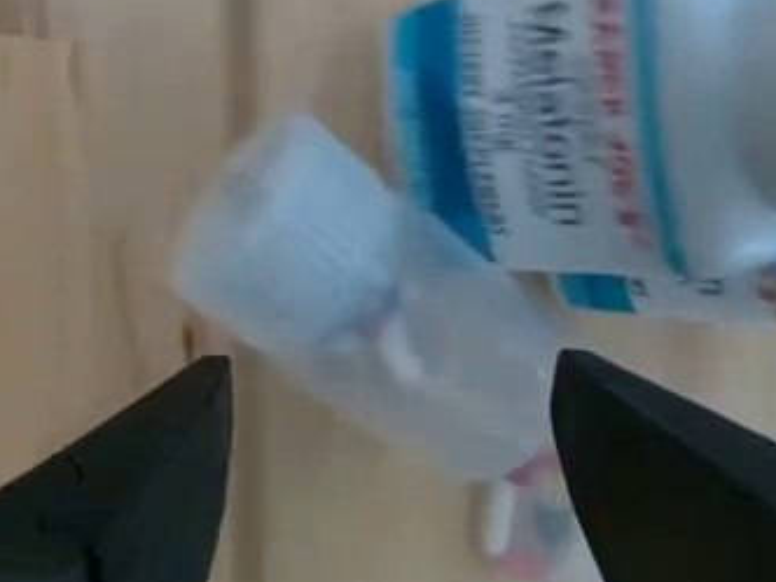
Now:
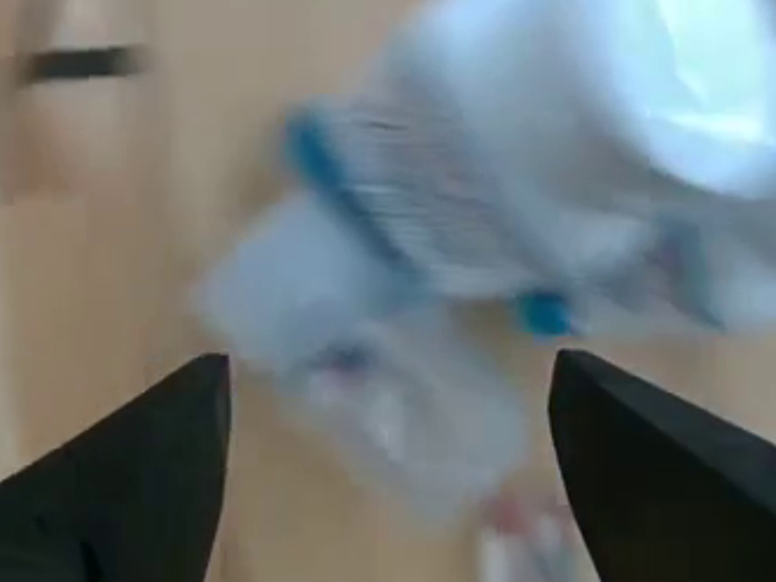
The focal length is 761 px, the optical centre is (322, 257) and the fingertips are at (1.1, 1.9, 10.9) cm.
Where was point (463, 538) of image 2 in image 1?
[471, 492]
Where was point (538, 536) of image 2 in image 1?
[539, 490]
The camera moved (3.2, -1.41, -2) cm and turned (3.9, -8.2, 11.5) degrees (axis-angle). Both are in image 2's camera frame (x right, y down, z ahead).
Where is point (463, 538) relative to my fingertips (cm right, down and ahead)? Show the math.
Match in image 1: (471, 492)
Lens distortion: small
Corrected for the turn = (471, 492) rotated by (-3.9, 8.2, -11.5) degrees = (646, 513)
Shift in x = 646 − 463 = 183 px
Pixels from centre = 646 − 322 = 324 px
Depth = (focal length × move right − pixels from centre × move ahead) / shift = (761 × 3.2 − 324 × (-2)) / 183 = (2435.2 − (-648)) / 183 = 3083.2 / 183 = 16.8 cm
Right of the camera = (x − centre x) × depth / focal length = (463 − 322) × 16.8 / 761 = 3.1 cm
Down from the camera = (y − centre y) × depth / focal length = (538 − 257) × 16.8 / 761 = 6.2 cm
From the fingertips = (right, down, depth) − fingertips = (3.1, 6.2, 16.8) − (1.1, 1.9, 10.9) = (2.0, 4.3, 5.9) cm
Between the fingers? no
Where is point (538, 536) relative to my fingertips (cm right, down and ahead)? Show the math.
Match in image 1: (539, 490)
Lens distortion: small
Corrected for the turn = (539, 490) rotated by (-3.9, 8.2, -11.5) degrees = (721, 499)
Shift in x = 721 − 538 = 183 px
Pixels from centre = 721 − 322 = 399 px
Depth = (focal length × move right − pixels from centre × move ahead) / shift = (761 × 3.2 − 399 × (-2)) / 183 = (2435.2 − (-798)) / 183 = 3233.2 / 183 = 17.7 cm
Right of the camera = (x − centre x) × depth / focal length = (538 − 322) × 17.7 / 761 = 5.0 cm
Down from the camera = (y − centre y) × depth / focal length = (536 − 257) × 17.7 / 761 = 6.5 cm
From the fingertips = (right, down, depth) − fingertips = (5.0, 6.5, 17.7) − (1.1, 1.9, 10.9) = (3.9, 4.6, 6.8) cm
Between the fingers? no
